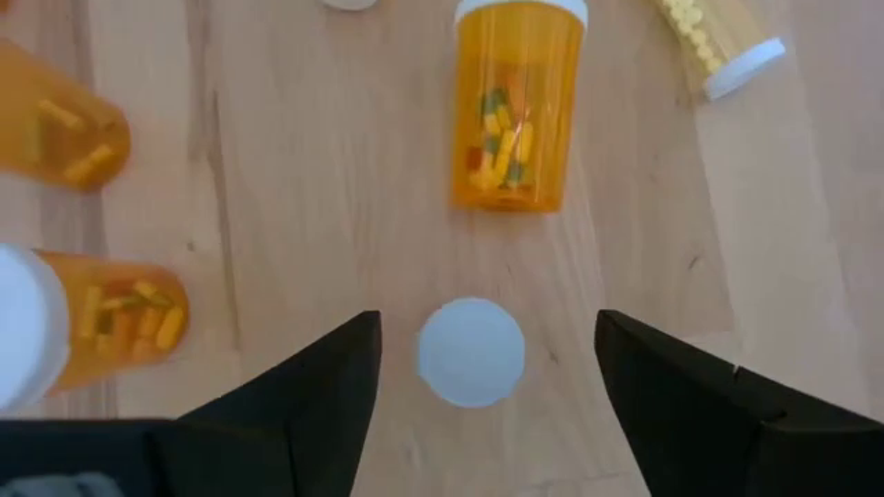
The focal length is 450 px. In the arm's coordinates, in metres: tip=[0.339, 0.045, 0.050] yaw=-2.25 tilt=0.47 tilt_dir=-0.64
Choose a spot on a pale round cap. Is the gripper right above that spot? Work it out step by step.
Pale round cap: pixel (470, 351)
Where the gripper would land: (487, 327)
Offset right in the image ~ -0.003 m
Offset up in the image ~ -0.005 m
Image right, in the arm's axes = (cos(yaw), sin(yaw)) = (cos(-2.25), sin(-2.25)) = (-0.628, -0.778)
Image up, in the arm's axes = (-sin(yaw), cos(yaw)) = (0.778, -0.628)
Move = offset right * image right + offset up * image up = -0.003 * (-0.628, -0.778) + (-0.005) * (0.778, -0.628) = (-0.002, 0.005) m
Goal = tip + move = (0.339, 0.045) + (-0.002, 0.005) = (0.337, 0.050) m
Distance to move = sqrt((-0.002)**2 + 0.005**2) = 0.005 m
Lined up (within 0.02 m)? 0.005 < 0.02, so yes
